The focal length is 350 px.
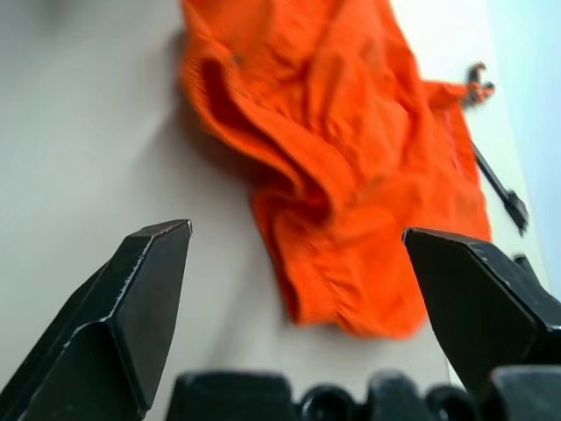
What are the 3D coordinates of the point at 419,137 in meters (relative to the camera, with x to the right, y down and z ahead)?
(0.115, -0.058, 0.278)

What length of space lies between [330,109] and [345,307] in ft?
0.374

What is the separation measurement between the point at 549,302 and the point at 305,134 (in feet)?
0.472

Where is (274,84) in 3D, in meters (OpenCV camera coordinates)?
(-0.001, -0.069, 0.192)

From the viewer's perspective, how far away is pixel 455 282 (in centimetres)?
7.6

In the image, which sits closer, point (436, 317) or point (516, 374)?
point (516, 374)

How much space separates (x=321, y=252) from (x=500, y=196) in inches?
17.19

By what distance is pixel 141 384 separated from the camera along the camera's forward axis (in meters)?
0.064

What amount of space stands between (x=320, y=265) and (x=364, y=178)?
5.7 centimetres

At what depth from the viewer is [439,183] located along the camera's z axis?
0.258 metres

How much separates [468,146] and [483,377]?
37.8 cm

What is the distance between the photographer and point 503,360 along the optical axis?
6.3 centimetres

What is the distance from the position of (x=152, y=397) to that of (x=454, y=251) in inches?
2.79

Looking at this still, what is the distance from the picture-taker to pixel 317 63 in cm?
20.0

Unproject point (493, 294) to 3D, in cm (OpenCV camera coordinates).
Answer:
(4.1, 1.6, 6.4)

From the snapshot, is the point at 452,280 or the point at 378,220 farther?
the point at 378,220

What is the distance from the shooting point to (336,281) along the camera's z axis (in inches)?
7.93

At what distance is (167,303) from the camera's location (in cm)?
8.0

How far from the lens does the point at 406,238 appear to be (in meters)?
0.102

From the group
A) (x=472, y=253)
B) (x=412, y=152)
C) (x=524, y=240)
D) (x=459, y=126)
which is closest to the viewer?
(x=472, y=253)

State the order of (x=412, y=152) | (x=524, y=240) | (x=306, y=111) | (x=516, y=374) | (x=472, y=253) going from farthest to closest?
(x=524, y=240)
(x=412, y=152)
(x=306, y=111)
(x=472, y=253)
(x=516, y=374)

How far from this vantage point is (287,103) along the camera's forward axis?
0.193 metres

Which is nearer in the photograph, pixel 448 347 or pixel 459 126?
pixel 448 347
